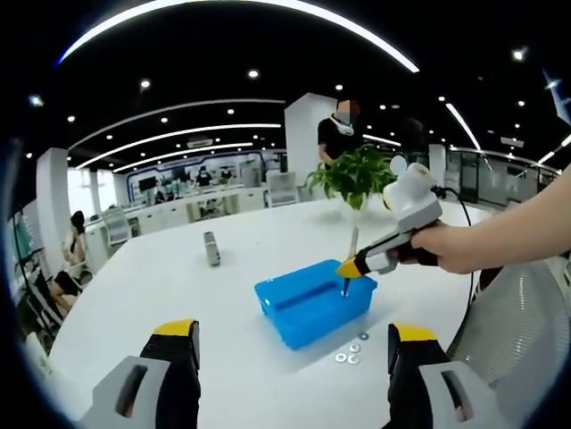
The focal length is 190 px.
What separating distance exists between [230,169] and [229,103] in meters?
2.011

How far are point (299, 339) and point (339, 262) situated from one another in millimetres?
179

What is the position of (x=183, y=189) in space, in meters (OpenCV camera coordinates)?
(-3.234, -1.238, 4.578)

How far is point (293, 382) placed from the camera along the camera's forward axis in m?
0.174

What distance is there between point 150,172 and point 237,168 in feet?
9.344

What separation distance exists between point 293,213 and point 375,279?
0.720 m

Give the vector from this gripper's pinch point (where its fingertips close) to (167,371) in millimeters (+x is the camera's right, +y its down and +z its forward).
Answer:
(-54, -5, -70)

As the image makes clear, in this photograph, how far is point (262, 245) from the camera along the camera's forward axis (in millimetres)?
604

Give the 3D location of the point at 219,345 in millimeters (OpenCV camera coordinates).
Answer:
(-114, 167, 228)

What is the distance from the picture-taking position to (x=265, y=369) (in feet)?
0.632

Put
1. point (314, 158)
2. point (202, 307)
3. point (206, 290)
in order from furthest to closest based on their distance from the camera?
point (314, 158), point (206, 290), point (202, 307)

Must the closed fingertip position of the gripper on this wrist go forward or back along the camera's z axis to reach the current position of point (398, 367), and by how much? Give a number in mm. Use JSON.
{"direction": "back", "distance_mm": 54}

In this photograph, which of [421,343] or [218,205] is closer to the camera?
[421,343]

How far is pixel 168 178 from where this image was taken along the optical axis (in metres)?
4.396

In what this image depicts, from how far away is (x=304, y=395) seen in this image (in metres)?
0.155

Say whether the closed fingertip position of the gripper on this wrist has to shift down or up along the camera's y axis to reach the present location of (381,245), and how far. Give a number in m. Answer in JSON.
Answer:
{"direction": "up", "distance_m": 0.042}

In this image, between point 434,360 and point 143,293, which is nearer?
point 434,360

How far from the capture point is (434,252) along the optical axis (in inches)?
7.26

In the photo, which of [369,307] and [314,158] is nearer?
[369,307]

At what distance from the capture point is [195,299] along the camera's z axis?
1.095ft

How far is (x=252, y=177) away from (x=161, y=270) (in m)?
3.071

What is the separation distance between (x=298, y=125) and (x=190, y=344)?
12.227 feet

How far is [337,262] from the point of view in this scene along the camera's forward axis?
35.9 centimetres

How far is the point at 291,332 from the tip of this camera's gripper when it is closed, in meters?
0.112

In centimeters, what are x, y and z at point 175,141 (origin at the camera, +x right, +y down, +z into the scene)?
(-347.6, -262.4, 410.3)

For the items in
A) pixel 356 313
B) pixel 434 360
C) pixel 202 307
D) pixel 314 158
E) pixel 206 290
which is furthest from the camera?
pixel 314 158

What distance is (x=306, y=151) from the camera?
313.0 centimetres
